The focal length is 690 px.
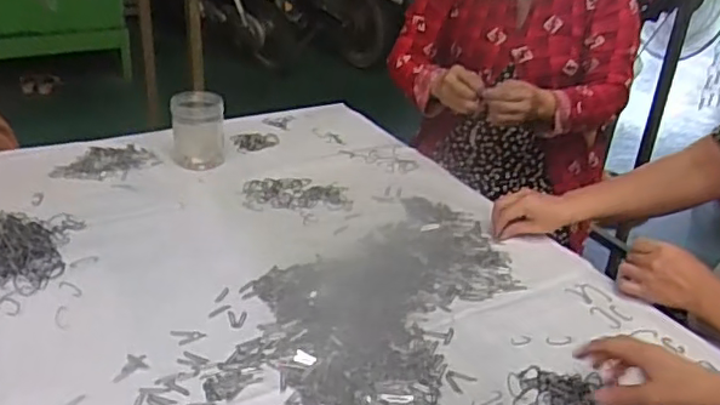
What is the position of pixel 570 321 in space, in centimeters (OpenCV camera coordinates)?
(26.7, 15.2, 87.2)

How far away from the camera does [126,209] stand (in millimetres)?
1065

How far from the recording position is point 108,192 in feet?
3.647

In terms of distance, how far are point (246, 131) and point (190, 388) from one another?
2.297ft

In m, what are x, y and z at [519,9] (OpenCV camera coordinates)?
(0.307, -0.372, 1.322)

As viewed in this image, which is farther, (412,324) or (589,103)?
(589,103)

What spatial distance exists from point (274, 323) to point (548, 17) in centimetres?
83.3

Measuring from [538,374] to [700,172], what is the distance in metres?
0.439

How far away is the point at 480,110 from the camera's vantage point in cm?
122.4

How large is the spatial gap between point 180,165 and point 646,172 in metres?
0.767

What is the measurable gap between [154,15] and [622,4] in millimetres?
1542

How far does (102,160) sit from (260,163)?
10.79 inches

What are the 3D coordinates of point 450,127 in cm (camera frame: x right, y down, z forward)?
(18.9, -15.6, 143.9)

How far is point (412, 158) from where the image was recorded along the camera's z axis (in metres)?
1.315

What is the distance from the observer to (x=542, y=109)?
124.3 cm

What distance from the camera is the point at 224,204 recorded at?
1.094 m

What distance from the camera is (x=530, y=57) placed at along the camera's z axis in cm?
133.9

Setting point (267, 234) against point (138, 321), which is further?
point (267, 234)

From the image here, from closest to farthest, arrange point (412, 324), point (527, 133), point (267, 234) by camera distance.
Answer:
point (412, 324) → point (267, 234) → point (527, 133)

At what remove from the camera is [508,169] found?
138.7cm

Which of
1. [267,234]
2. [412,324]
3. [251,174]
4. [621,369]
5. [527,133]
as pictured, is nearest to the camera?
[621,369]

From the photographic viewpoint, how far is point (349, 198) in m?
1.144

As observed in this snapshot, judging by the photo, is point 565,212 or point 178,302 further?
point 565,212
